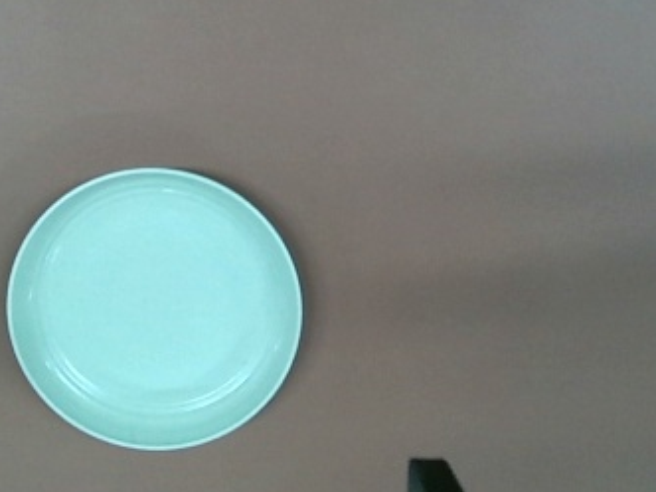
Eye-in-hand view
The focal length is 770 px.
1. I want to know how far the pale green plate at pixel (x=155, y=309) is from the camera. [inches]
I'd say 21.1 in.
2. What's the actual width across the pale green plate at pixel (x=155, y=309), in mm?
Around 200 mm, I'd say.
